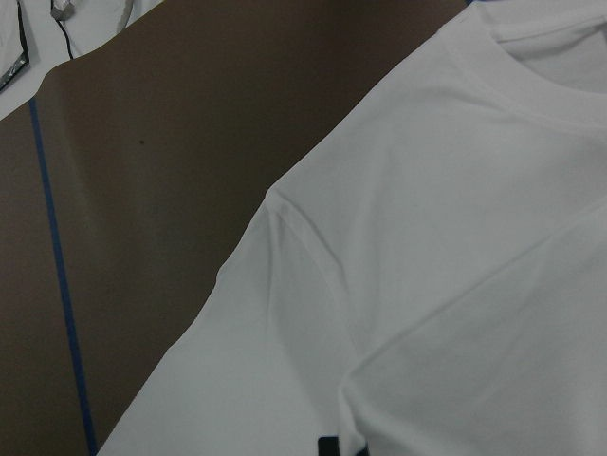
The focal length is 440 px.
### Depth to the spot at pixel (562, 341), please. Give it in inches.
9.1 in

### what is the distance from camera to the spot at pixel (143, 435) minus the distance to the spot at pixel (495, 246)
Give it in inches.
3.2 in

### I'm trying to figure out if the spot at pixel (334, 269) or the spot at pixel (561, 212) is closer to the camera. Which?
the spot at pixel (561, 212)

### Looking at this photo, what's the depth of the spot at pixel (32, 411) in inches?
15.4 in

